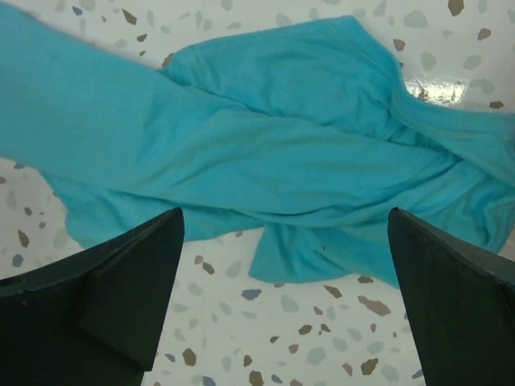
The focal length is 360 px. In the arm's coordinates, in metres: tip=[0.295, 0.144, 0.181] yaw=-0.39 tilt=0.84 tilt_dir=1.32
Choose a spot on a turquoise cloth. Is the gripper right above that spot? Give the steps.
Turquoise cloth: at (290, 130)
Spot straight below the gripper: (316, 186)
Offset right in the picture ≈ -0.022 m
Offset up in the picture ≈ 0.049 m
Picture right, in the arm's axes = (cos(yaw), sin(yaw)) = (cos(-0.39), sin(-0.39)) = (0.925, -0.380)
Picture up, in the arm's axes = (-sin(yaw), cos(yaw)) = (0.380, 0.925)
Move = offset right × picture right + offset up × picture up = -0.022 × (0.925, -0.380) + 0.049 × (0.380, 0.925) = (-0.002, 0.054) m
Target = tip + move = (0.295, 0.144) + (-0.002, 0.054) = (0.293, 0.198) m
Length of the move = √((-0.002)² + 0.054²) = 0.054 m
Lined up (within 0.02 m)? 0.054 ≥ 0.02, so no
